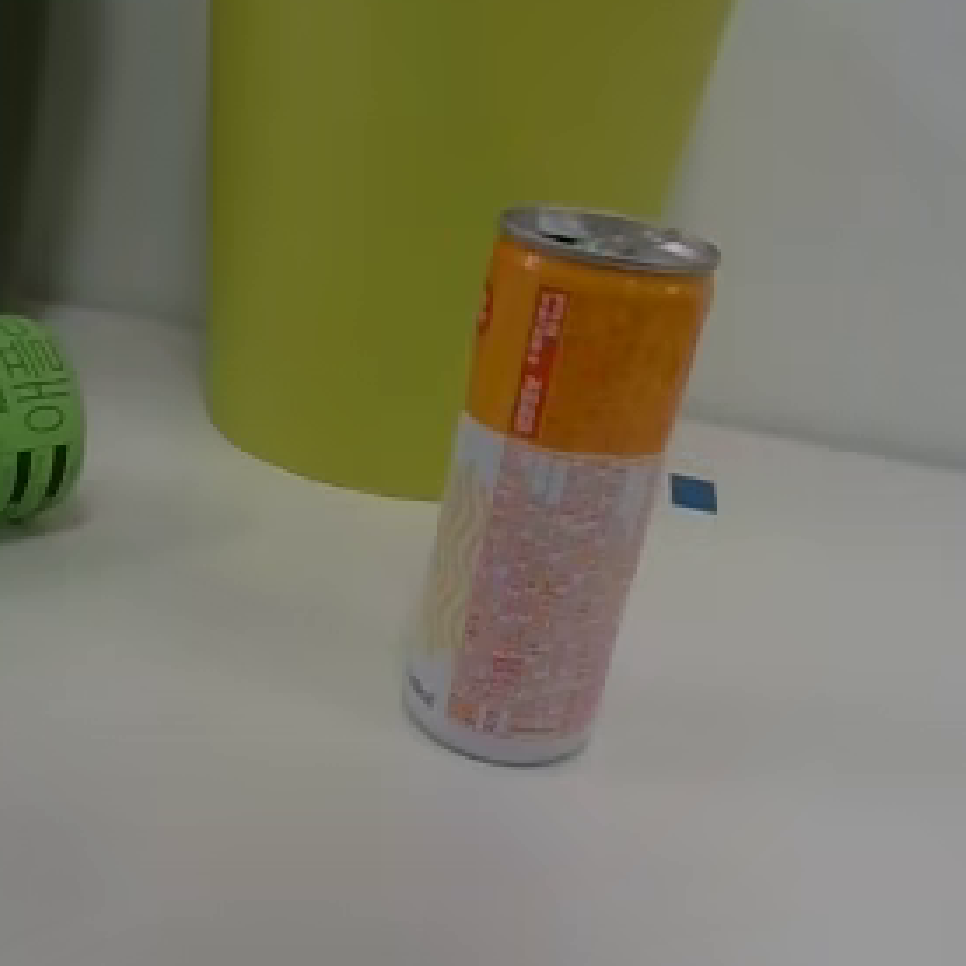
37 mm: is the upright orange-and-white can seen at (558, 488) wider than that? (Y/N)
Y
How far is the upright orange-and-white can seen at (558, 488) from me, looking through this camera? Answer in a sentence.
From where the picture was taken, the upright orange-and-white can seen at (558, 488) is about 321 mm away.
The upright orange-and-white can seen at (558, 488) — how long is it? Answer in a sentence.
The estimated length of the upright orange-and-white can seen at (558, 488) is 137 mm.
